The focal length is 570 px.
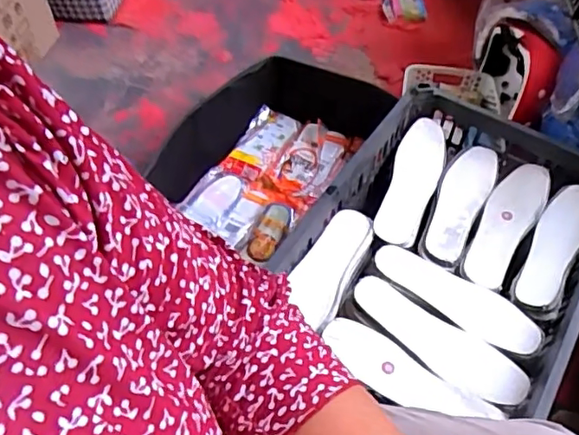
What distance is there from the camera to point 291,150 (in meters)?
1.122

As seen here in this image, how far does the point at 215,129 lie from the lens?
1.105m

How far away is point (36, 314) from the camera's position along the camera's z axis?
0.200 m

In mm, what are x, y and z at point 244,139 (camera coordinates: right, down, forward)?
(-89, -156, 1142)

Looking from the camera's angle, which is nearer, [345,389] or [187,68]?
[345,389]

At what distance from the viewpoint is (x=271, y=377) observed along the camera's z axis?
31.6 centimetres

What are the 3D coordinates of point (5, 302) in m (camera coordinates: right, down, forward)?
(-0.094, 0.028, 0.193)

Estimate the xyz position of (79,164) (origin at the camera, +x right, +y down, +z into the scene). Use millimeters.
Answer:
(-82, -21, 226)

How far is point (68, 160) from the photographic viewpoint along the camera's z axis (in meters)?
0.224

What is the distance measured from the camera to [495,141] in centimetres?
87.4

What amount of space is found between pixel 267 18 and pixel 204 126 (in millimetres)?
637

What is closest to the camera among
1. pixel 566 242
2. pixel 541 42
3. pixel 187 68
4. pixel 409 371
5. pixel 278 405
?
pixel 278 405

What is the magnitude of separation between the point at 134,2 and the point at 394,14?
0.694m

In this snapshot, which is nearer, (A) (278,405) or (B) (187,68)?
(A) (278,405)

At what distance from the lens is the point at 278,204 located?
1.007 m

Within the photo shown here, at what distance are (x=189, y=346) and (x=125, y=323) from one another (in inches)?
2.35

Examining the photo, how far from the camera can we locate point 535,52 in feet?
3.690

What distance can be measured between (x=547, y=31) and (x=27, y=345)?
1.157m

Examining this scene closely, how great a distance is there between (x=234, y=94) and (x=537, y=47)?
1.981 ft

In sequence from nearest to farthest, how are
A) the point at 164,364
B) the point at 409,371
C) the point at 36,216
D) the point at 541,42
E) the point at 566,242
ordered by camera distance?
the point at 36,216 → the point at 164,364 → the point at 409,371 → the point at 566,242 → the point at 541,42

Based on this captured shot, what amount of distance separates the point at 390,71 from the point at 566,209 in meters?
0.655

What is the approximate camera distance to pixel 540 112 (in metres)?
1.086
